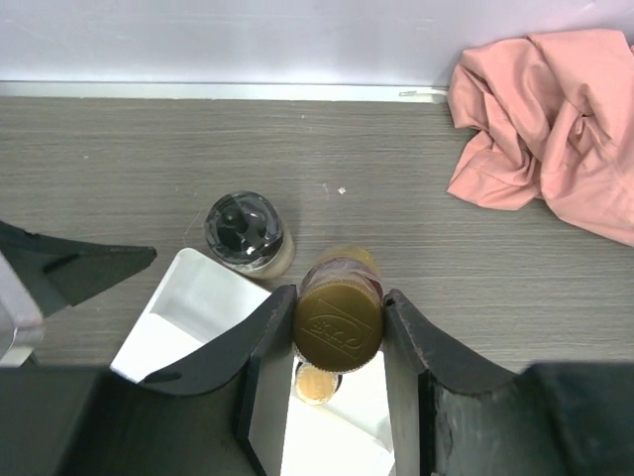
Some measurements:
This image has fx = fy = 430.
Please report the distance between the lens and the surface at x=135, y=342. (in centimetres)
Approximately 41.3 cm.

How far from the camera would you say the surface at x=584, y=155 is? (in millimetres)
399 mm or so.

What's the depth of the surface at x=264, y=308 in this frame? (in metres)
About 0.119 m.

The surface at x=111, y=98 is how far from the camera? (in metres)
About 0.503 m from the camera.

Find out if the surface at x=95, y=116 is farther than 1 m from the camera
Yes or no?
no

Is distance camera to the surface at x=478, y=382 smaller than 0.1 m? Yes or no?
yes

